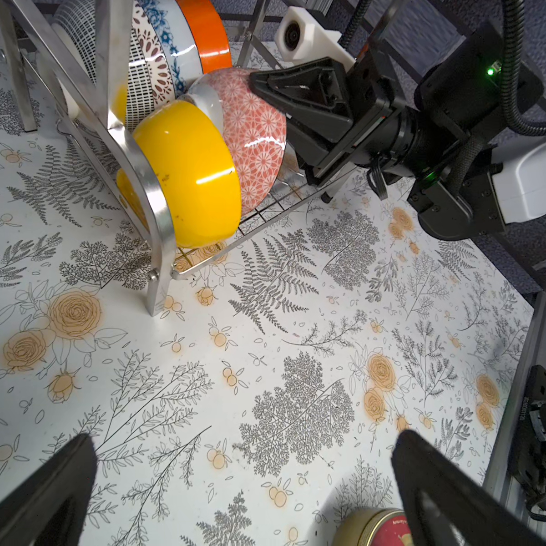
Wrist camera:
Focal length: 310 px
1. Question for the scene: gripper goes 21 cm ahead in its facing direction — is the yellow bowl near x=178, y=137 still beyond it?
Nope
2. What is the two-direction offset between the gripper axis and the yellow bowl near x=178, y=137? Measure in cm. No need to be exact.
Left: 4 cm and up: 7 cm
